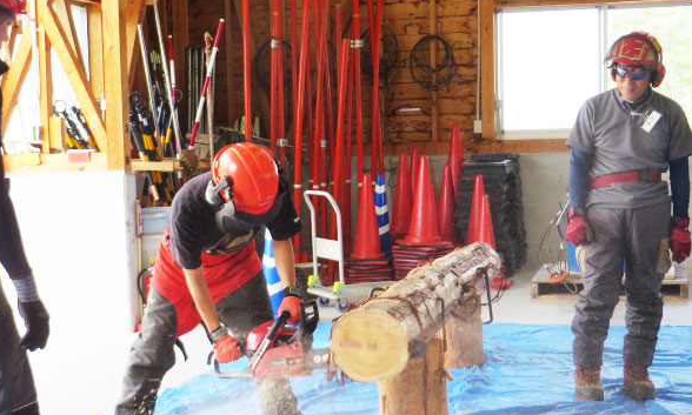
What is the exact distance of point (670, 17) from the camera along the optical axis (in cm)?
976

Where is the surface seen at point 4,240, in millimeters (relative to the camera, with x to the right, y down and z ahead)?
(-1078, 104, 2612)

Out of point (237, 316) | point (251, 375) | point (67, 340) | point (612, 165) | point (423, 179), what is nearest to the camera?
point (251, 375)

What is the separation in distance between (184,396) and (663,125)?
316 cm

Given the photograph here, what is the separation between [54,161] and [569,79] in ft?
19.9

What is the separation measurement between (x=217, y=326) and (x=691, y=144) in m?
2.91

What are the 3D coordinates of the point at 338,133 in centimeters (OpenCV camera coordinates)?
(-8, -77, 877)

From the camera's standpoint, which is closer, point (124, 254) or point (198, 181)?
point (198, 181)

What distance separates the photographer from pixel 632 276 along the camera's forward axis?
15.9 feet

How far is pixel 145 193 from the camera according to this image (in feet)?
26.2

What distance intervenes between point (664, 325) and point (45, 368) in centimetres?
465

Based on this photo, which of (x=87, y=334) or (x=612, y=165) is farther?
(x=87, y=334)

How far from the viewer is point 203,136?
8260 mm

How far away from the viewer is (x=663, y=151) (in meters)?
4.79

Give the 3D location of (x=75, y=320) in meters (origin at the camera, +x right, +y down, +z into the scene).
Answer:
(-2.18, 0.91, 6.70)

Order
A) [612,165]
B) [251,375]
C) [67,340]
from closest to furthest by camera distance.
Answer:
[251,375]
[612,165]
[67,340]

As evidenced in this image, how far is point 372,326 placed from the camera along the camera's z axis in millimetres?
3666

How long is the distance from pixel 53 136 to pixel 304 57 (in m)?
2.97

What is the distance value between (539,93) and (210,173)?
703 cm

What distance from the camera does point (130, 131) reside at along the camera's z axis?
22.4ft

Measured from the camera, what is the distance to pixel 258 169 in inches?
138

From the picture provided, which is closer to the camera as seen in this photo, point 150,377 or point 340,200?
point 150,377

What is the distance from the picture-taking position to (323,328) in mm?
6784
